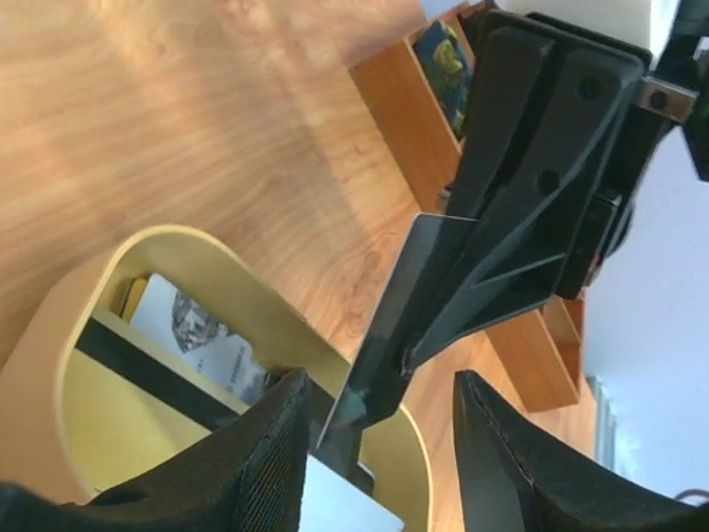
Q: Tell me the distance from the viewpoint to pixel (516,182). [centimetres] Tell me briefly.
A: The distance between the lens and pixel (516,182) is 21.4 cm.
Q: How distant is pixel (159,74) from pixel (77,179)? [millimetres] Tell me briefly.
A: Measured in 3D, the distance from pixel (77,179) to pixel (159,74) is 82 mm.
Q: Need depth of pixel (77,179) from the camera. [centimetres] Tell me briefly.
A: Pixel (77,179) lies at roughly 23.7 cm from the camera.
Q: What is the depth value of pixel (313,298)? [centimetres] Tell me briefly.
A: From the viewpoint of this photo, pixel (313,298) is 33.9 cm away.
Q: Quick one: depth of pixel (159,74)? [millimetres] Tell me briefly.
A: The camera sees pixel (159,74) at a depth of 294 mm.
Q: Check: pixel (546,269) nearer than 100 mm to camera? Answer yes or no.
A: No.
